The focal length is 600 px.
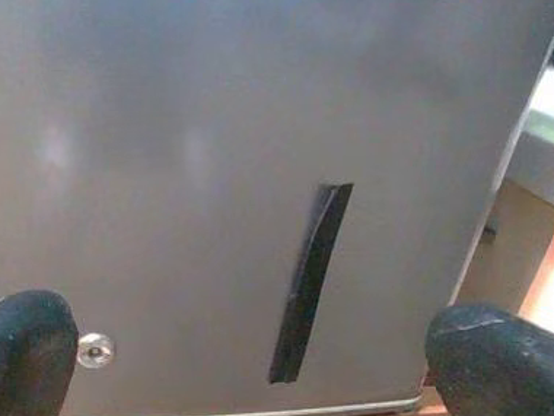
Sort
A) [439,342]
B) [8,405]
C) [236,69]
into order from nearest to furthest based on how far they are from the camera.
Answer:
1. [8,405]
2. [439,342]
3. [236,69]

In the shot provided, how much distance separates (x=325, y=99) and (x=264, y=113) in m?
0.03

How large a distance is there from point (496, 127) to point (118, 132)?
0.18 meters

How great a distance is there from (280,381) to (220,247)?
0.336 feet

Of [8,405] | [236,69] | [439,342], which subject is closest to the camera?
[8,405]

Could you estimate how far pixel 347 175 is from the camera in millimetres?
289

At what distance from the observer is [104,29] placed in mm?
237

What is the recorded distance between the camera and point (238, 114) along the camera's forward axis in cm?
26.1

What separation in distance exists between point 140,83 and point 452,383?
19.0 cm

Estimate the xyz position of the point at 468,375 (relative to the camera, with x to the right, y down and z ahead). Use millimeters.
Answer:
(29, 25, 92)

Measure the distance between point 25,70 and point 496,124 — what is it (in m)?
0.21

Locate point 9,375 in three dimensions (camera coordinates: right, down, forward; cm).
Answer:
(-3.3, 2.1, 7.0)

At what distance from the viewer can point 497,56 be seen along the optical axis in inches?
11.04

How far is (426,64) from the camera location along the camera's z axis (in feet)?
0.91

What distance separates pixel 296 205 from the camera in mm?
289

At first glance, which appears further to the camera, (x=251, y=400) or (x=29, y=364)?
(x=251, y=400)

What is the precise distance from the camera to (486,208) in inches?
12.88

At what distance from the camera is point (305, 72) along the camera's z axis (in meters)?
0.26

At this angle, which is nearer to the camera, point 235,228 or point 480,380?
point 480,380

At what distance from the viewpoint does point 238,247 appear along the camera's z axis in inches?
11.44

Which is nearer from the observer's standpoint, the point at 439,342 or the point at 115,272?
the point at 439,342

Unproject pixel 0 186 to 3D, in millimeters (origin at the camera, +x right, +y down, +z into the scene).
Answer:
(-120, -10, 248)
